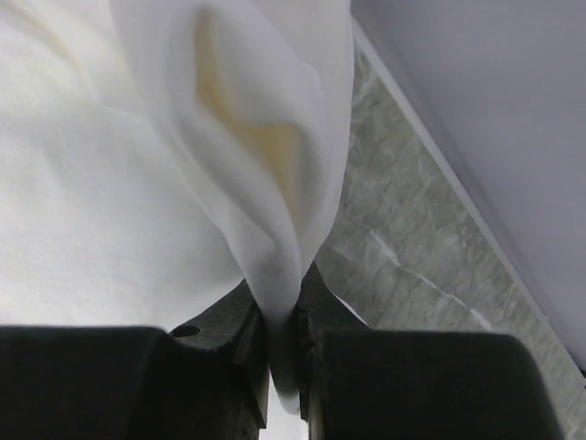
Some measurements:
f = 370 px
> Could you estimate how far pixel column 338, row 273 is from the camera?
A: 14.8 cm
B: 21.1 cm
B
> How much extra depth does pixel column 412, row 98 have over pixel column 129, row 261?
A: 3.8 cm
B: 1.0 cm
C: 1.9 cm
D: 0.5 cm
A
> how about pixel column 574, row 88, is it farther than 20 cm from the camera
A: No
B: Yes
A
> Quick one: depth of pixel column 107, row 36?
A: 6.8 cm
B: 3.3 cm
C: 1.6 cm
D: 14.0 cm
D
> Which one's nearer, pixel column 95, row 296 or pixel column 537, row 149?
A: pixel column 95, row 296
B: pixel column 537, row 149
A
> Distance between pixel column 338, row 273 and pixel column 107, row 36 please
A: 11.1 cm
B: 15.7 cm
B
